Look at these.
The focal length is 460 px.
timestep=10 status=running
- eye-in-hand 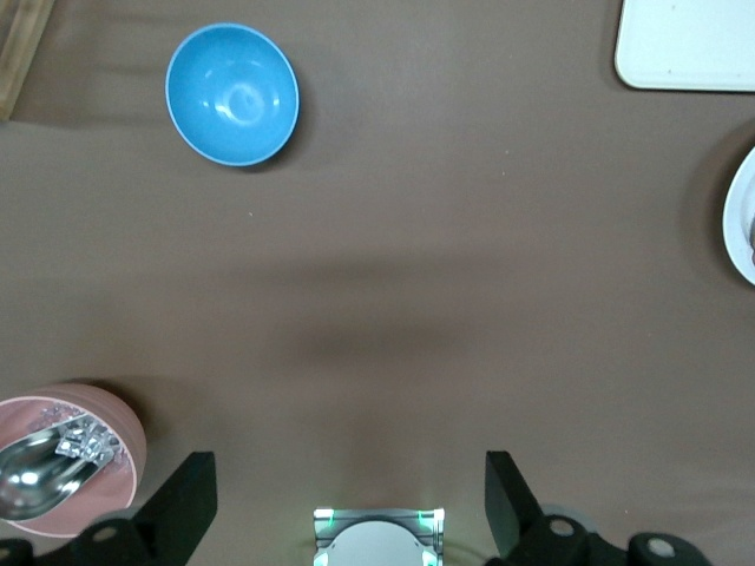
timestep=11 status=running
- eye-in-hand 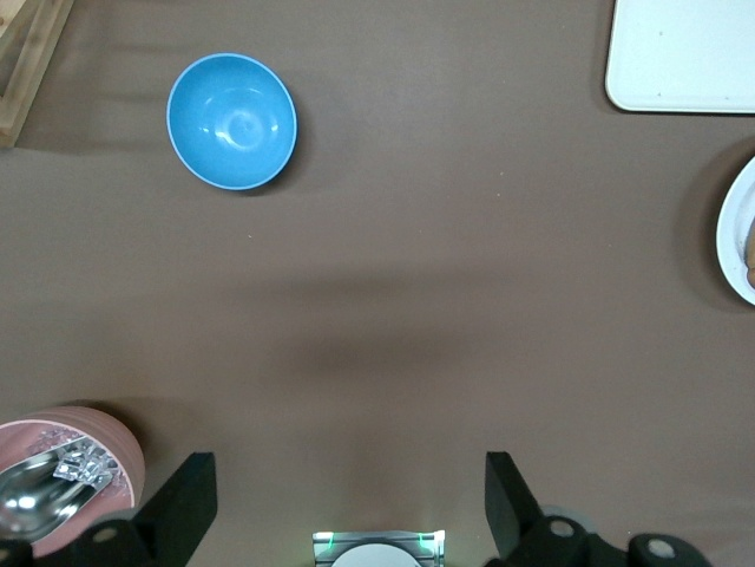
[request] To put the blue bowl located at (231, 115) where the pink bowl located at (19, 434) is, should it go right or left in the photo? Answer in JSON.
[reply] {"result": "left"}
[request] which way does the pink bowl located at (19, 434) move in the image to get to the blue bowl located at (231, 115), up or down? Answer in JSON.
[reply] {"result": "up"}
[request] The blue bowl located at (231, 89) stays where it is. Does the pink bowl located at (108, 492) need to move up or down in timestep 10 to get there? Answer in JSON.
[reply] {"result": "up"}
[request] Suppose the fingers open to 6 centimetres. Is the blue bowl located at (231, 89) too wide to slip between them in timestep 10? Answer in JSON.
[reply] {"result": true}
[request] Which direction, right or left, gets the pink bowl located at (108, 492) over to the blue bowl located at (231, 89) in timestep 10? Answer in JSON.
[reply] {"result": "right"}
